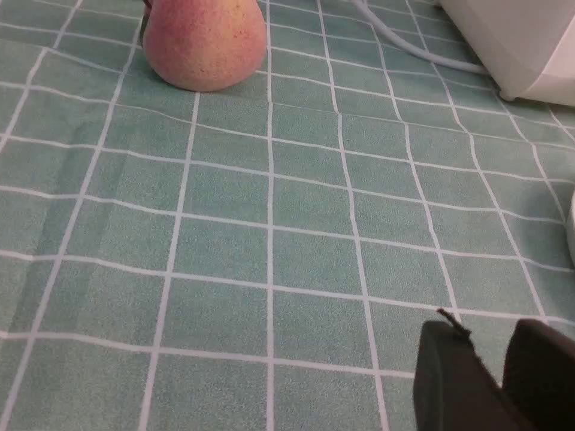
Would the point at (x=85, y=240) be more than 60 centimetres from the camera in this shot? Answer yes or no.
No.
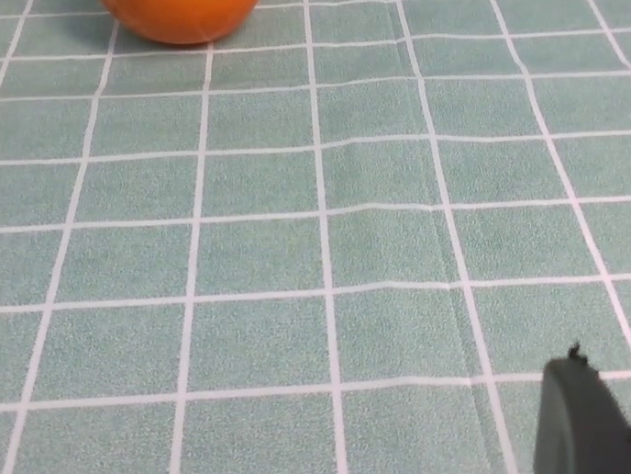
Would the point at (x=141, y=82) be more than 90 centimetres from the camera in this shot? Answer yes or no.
No.
